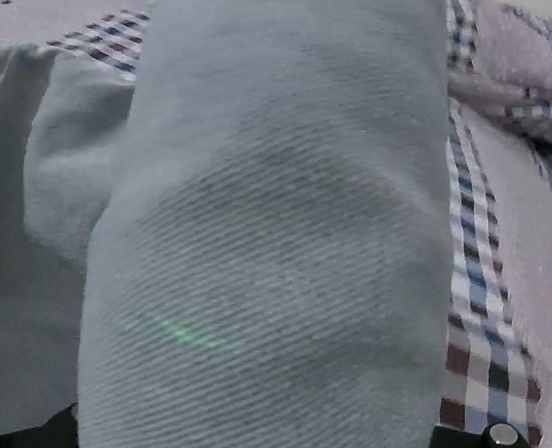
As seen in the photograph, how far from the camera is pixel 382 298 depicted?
0.063m

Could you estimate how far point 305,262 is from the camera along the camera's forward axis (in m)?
0.062

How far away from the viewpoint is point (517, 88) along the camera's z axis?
0.769 meters

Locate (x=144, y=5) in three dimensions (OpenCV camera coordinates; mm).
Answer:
(-242, -422, 651)

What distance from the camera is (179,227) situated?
62mm

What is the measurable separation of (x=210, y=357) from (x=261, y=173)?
3.0 cm

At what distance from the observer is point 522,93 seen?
772mm

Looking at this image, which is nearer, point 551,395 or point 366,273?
point 366,273

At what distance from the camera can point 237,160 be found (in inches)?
2.50

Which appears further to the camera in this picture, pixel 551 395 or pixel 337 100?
pixel 551 395

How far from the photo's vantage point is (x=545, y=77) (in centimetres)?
73.5

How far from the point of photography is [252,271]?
0.060 meters

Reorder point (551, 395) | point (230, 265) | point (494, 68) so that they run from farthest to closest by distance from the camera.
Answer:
point (494, 68) > point (551, 395) > point (230, 265)

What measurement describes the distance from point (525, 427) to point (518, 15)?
3.666 feet

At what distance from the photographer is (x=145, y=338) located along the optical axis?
0.190 feet

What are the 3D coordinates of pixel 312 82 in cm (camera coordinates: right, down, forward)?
(0.7, -2.5, 6.8)

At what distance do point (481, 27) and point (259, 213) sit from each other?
0.953 metres

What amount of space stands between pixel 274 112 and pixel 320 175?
1.3 centimetres

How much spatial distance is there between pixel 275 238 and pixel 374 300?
0.061 feet

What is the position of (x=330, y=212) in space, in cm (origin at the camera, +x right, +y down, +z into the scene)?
(0.9, -0.2, 6.5)

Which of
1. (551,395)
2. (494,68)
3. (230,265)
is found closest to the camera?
(230,265)

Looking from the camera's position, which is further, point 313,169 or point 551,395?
point 551,395
